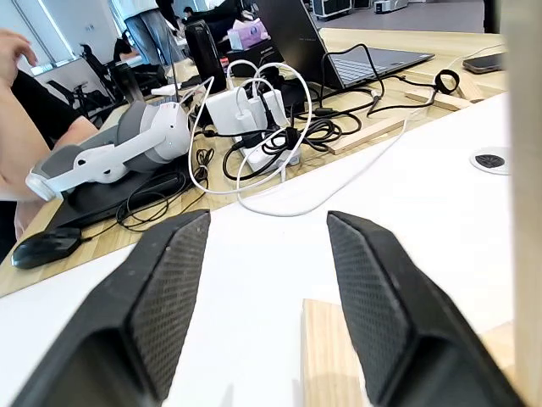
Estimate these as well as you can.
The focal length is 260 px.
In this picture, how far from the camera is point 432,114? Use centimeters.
41.3 centimetres
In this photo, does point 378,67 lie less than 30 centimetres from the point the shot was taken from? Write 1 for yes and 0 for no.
0
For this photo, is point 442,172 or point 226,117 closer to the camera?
Point 442,172
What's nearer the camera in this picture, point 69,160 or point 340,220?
Point 340,220
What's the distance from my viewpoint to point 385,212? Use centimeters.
27.4 centimetres
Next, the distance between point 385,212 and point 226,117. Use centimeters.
28.6 centimetres
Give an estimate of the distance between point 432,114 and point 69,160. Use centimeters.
58.1 centimetres
